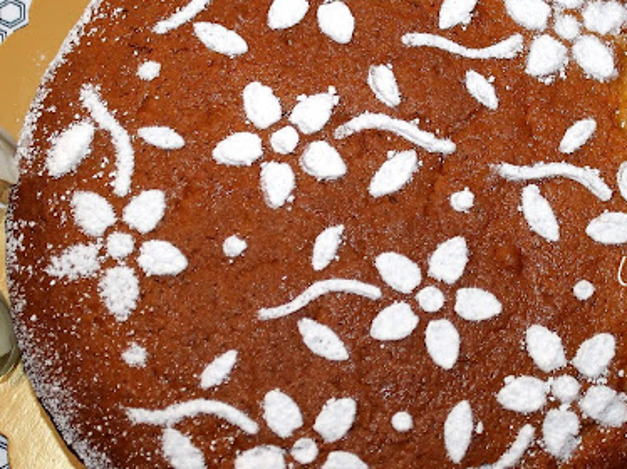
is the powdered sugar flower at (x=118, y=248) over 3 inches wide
No
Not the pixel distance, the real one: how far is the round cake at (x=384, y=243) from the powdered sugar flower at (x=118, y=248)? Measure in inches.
Around 3.4 inches
